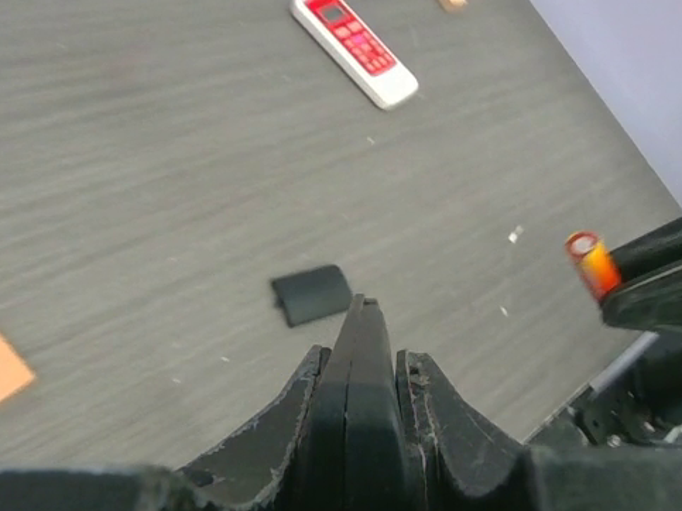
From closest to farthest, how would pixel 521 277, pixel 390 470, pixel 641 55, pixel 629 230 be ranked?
1. pixel 390 470
2. pixel 521 277
3. pixel 629 230
4. pixel 641 55

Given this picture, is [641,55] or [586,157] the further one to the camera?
[641,55]

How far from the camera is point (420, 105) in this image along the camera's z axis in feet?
1.993

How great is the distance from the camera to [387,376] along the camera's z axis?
0.103m

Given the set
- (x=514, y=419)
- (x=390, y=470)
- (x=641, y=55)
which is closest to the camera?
(x=390, y=470)

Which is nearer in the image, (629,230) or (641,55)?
(629,230)

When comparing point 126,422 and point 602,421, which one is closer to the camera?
point 126,422

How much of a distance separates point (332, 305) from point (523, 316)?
18.7cm

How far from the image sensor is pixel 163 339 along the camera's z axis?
1.316 feet

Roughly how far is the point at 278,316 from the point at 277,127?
0.558ft

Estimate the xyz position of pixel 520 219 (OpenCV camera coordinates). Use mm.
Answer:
(178, -35, 593)

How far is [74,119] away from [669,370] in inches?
20.28

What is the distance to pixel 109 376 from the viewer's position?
14.89 inches

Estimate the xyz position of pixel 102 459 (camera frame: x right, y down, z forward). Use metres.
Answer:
(-0.137, 0.118, 0.355)

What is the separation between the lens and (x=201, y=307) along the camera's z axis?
0.422 metres

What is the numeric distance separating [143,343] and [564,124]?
20.88 inches

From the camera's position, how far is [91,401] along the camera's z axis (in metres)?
0.367

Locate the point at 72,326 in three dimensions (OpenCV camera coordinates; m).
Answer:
(-0.163, 0.044, 0.383)

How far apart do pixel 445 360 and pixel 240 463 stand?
418 mm

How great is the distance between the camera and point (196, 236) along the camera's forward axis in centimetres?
44.5

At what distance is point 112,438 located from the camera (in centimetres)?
36.3

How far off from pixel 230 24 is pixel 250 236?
211 millimetres

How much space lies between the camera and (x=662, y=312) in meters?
0.182
